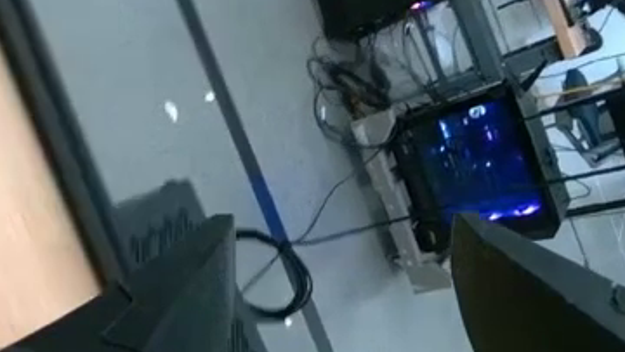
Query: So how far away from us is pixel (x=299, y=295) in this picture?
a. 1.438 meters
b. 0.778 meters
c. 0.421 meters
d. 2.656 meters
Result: a. 1.438 meters
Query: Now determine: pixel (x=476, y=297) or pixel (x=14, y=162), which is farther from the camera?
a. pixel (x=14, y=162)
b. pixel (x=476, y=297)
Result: a. pixel (x=14, y=162)
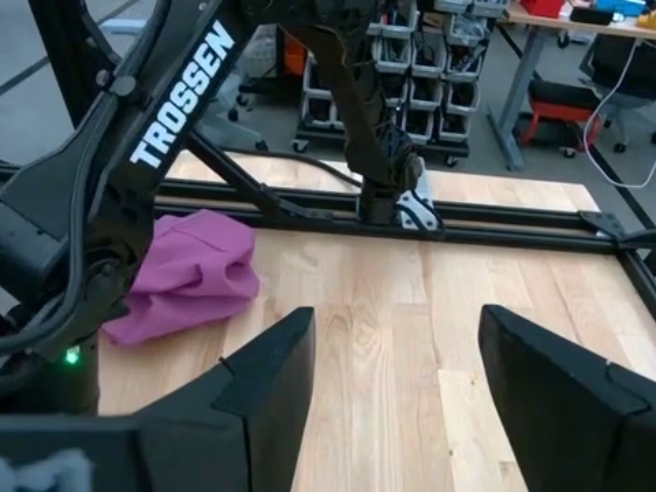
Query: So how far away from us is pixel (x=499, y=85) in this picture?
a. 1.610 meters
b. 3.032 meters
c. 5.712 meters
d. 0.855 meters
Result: b. 3.032 meters
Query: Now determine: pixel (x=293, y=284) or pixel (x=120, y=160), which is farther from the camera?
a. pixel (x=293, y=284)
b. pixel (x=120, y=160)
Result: a. pixel (x=293, y=284)
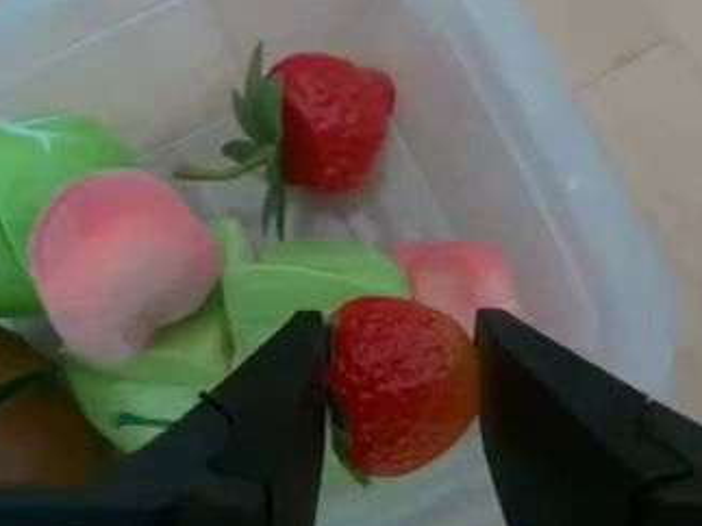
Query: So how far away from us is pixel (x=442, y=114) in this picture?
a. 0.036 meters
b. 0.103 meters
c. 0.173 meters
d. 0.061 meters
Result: c. 0.173 meters
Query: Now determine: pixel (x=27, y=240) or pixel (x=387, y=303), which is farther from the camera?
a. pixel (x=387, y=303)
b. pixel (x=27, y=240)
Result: b. pixel (x=27, y=240)
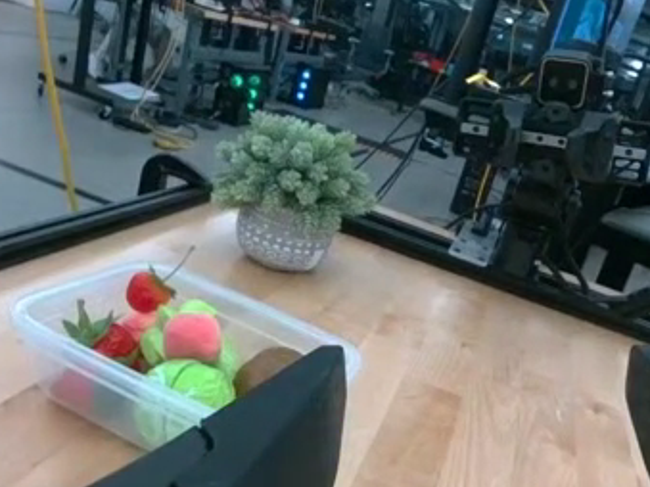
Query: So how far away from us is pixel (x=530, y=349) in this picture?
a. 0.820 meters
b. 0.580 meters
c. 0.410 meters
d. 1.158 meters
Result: b. 0.580 meters
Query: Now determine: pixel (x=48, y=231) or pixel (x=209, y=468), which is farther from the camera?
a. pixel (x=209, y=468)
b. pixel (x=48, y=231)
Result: b. pixel (x=48, y=231)
